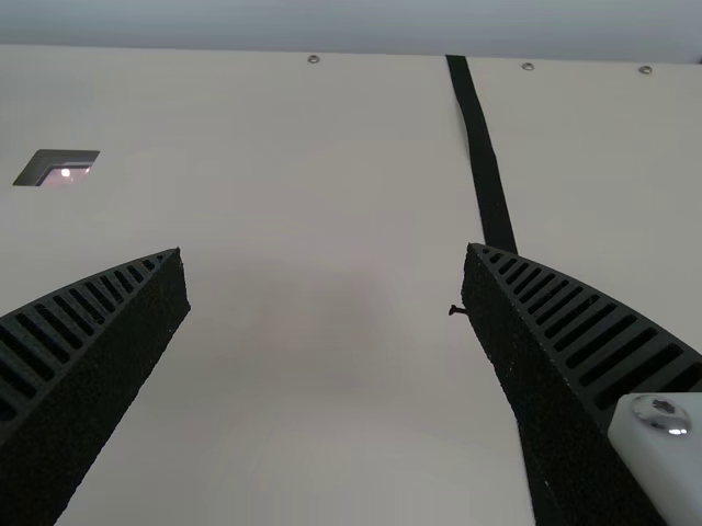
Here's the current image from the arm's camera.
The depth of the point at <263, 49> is 0.584 m.
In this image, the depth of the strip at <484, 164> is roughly 0.413 m.
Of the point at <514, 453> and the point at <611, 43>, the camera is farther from the point at <611, 43>.
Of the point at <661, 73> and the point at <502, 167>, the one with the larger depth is the point at <661, 73>.
